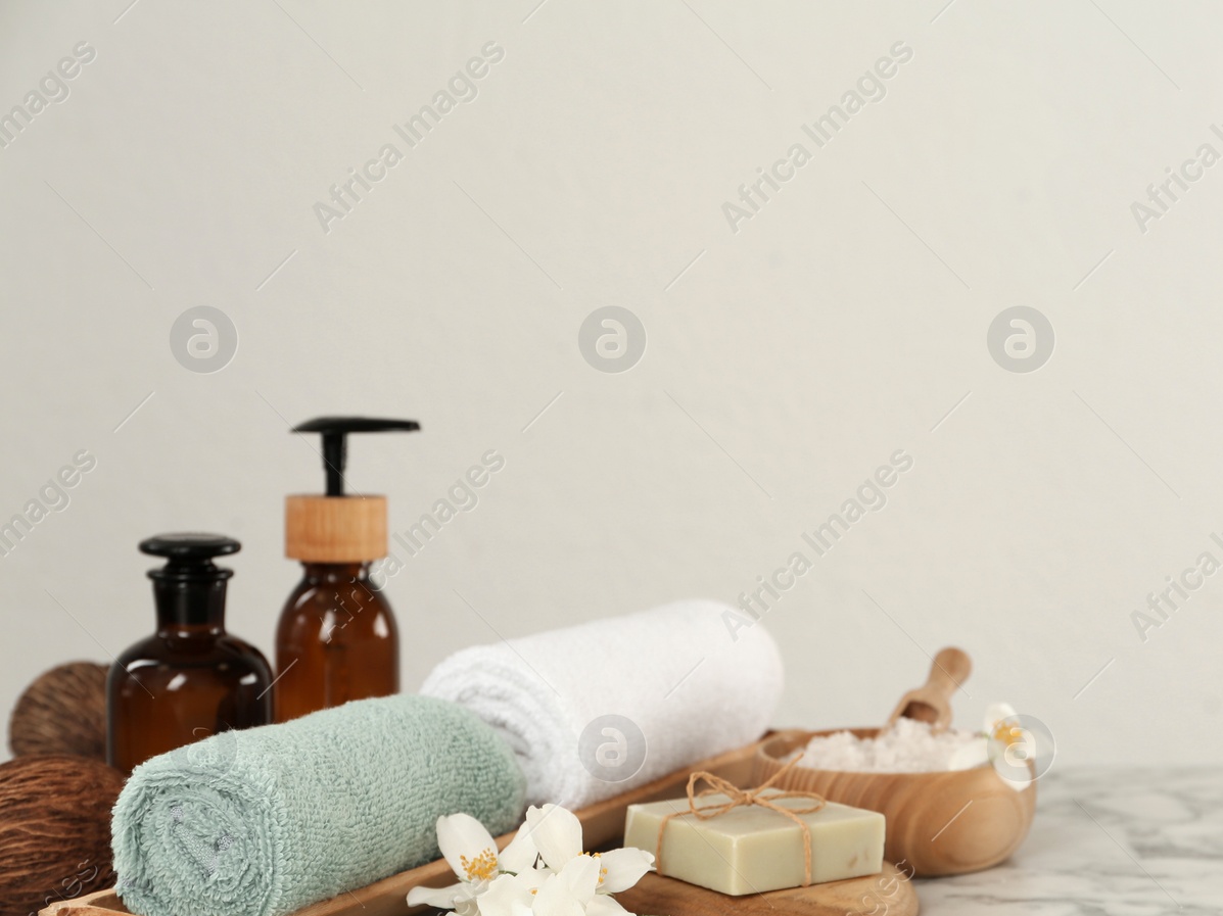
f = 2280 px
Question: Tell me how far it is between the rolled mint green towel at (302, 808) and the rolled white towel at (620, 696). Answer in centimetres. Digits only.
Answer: 19.1

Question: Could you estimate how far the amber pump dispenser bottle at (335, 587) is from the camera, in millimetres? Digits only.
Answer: 971

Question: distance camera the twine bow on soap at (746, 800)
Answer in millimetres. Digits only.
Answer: 885

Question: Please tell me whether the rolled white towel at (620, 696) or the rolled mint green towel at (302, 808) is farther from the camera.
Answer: rolled white towel

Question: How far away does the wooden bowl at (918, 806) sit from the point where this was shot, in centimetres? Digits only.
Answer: 93.9

